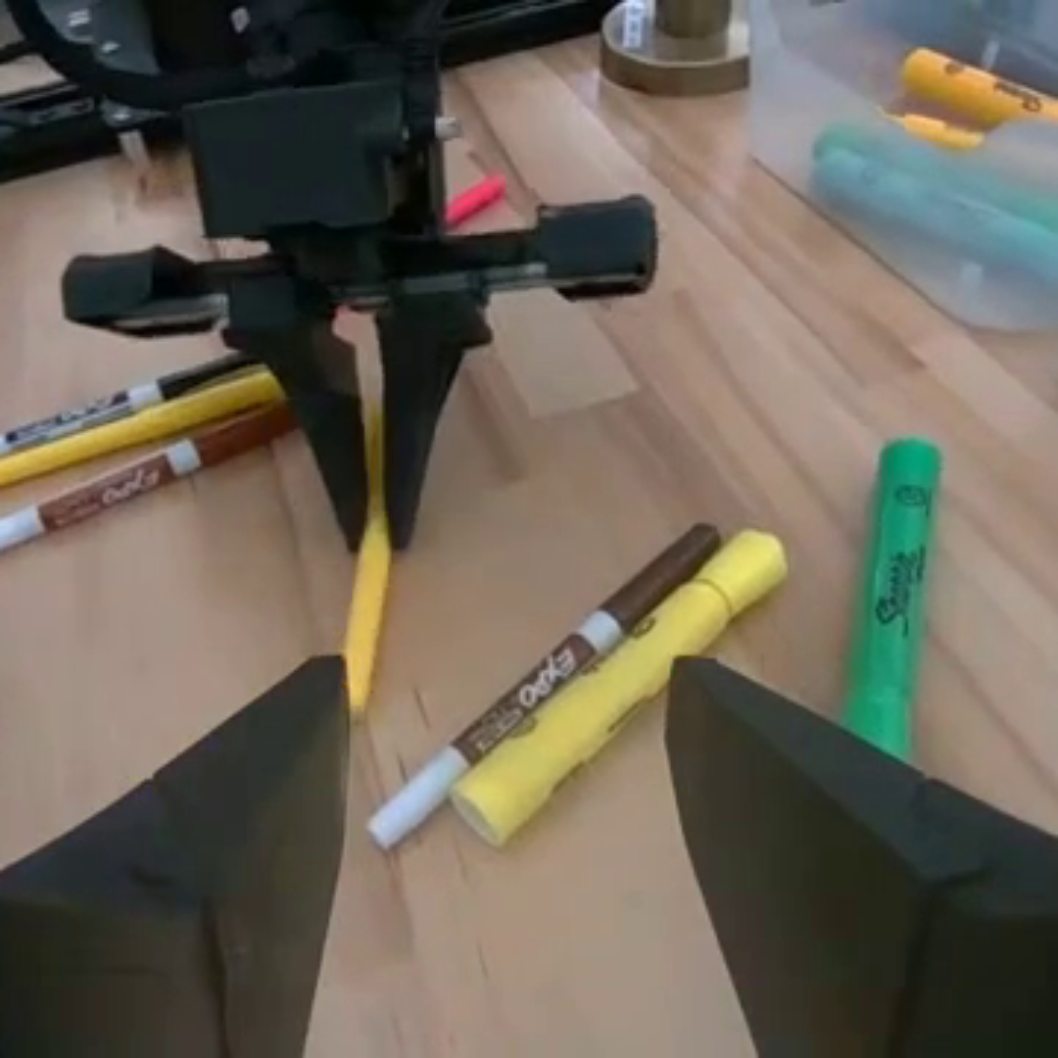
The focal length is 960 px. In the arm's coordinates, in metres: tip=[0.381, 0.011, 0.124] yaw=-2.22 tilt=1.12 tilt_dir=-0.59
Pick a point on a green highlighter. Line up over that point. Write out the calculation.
Green highlighter: pixel (891, 592)
Where the gripper would land: (561, 1050)
Gap right in the picture ≈ 0.099 m
Gap up in the picture ≈ 0.104 m
Picture right, in the arm's axes = (cos(yaw), sin(yaw)) = (cos(-2.22), sin(-2.22)) = (-0.605, -0.797)
Picture up, in the arm's axes = (-sin(yaw), cos(yaw)) = (0.797, -0.605)
Move = gap right × picture right + gap up × picture up = 0.099 × (-0.605, -0.797) + 0.104 × (0.797, -0.605) = (0.023, -0.142) m
Goal = tip + move = (0.381, 0.011) + (0.023, -0.142) = (0.404, -0.131) m
Length of the move = √(0.023² + (-0.142)²) = 0.144 m
Lined up before moving (within 0.02 m)? 0.144 ≥ 0.02, so no
